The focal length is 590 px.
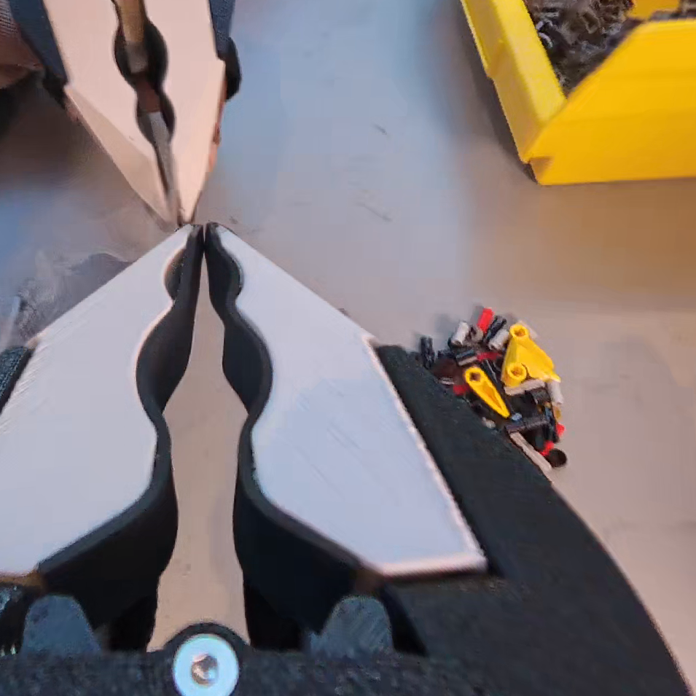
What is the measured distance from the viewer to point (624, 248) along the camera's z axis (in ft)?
1.05

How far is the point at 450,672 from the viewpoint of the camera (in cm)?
5.8

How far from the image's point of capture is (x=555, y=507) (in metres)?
0.08

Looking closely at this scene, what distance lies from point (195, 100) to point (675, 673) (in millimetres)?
200

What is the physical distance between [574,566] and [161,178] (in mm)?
176

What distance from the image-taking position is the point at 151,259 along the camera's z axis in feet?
0.36

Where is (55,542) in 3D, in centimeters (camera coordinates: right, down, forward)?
(-3.4, 2.2, 6.2)

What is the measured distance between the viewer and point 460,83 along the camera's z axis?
360 millimetres

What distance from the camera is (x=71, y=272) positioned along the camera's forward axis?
0.28 metres

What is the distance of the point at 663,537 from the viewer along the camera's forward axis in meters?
0.26

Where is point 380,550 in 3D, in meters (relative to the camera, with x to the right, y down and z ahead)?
(0.002, 0.022, 0.071)

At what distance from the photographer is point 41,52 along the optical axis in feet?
0.61

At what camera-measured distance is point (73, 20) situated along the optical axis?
0.19m

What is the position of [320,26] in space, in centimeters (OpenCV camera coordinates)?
(-2.3, -21.4, 37.2)
